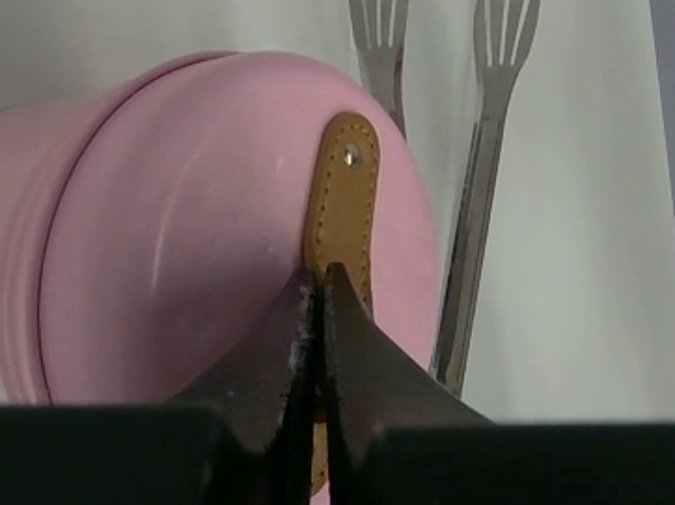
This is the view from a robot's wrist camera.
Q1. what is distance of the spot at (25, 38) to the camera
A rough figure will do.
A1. 0.27 m

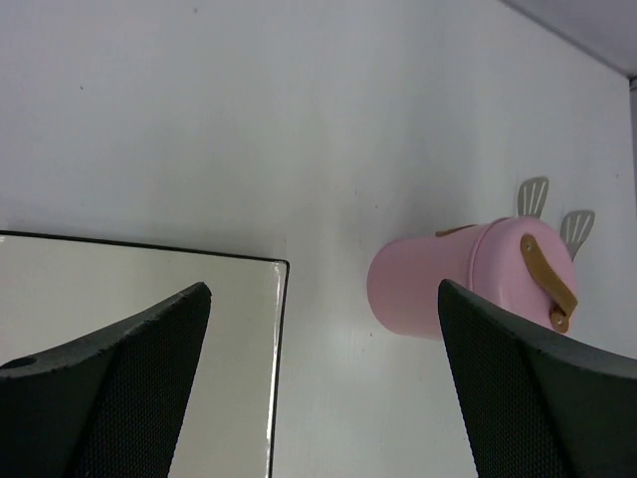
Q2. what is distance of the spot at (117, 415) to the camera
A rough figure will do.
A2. 0.08 m

